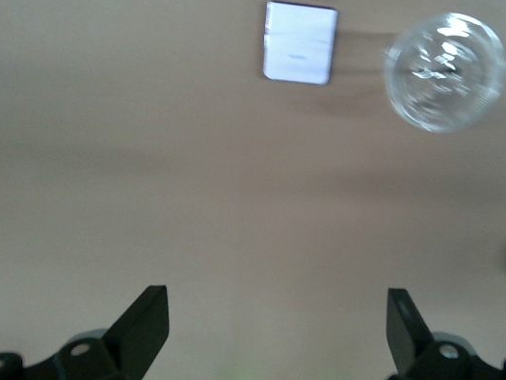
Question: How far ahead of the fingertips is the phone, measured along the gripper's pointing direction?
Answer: 28 centimetres

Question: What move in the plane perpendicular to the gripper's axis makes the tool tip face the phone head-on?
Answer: Right by 1 centimetre / up by 18 centimetres

